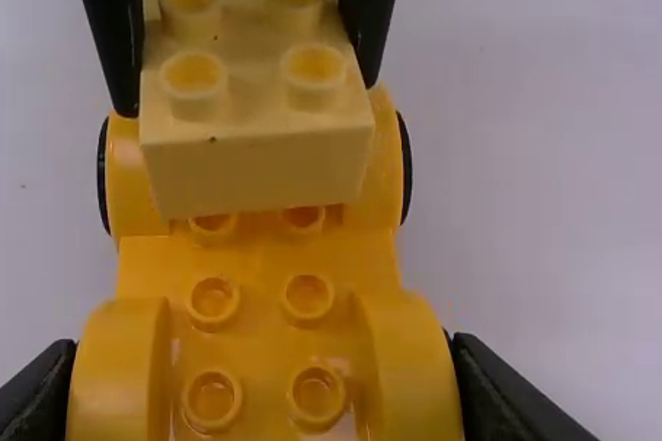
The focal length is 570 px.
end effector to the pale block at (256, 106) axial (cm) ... 0.8
